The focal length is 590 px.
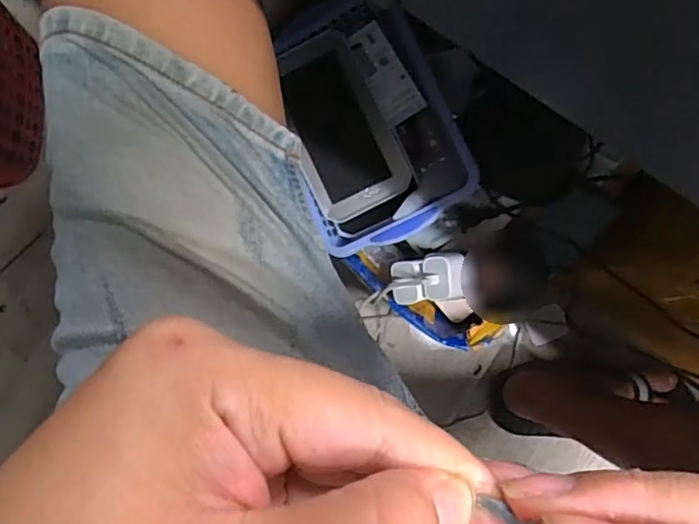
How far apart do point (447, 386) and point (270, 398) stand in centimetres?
77.2

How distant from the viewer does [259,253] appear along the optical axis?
12.47 inches

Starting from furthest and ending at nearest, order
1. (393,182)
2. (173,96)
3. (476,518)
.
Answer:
(393,182) > (173,96) > (476,518)

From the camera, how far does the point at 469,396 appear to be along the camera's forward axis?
0.858m

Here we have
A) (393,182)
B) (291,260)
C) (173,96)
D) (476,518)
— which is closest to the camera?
(476,518)

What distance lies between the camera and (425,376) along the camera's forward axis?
860 millimetres

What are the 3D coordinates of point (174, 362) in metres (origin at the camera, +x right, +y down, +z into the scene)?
(-0.036, 0.020, 0.120)

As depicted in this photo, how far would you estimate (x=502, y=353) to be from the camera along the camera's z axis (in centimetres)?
82.5

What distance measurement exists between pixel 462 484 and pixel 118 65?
254 millimetres

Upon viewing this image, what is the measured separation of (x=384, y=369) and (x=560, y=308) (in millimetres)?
547

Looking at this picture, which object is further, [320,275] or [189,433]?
[320,275]

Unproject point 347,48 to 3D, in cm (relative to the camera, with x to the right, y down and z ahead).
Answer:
(-0.2, -20.9, 57.5)

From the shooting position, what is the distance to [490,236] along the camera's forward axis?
62.2 centimetres

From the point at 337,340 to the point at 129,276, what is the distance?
0.118 meters

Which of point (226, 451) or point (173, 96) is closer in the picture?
point (226, 451)

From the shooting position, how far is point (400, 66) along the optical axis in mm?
574

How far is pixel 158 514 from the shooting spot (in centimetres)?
11.0

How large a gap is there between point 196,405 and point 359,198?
18.77 inches

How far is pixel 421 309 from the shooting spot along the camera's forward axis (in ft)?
2.171

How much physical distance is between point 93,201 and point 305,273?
0.116 metres

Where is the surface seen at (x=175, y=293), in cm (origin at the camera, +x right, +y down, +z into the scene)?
(-8.8, 1.6, 29.7)

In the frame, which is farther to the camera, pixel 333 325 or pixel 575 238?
pixel 575 238

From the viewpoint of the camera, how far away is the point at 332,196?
58.3 centimetres
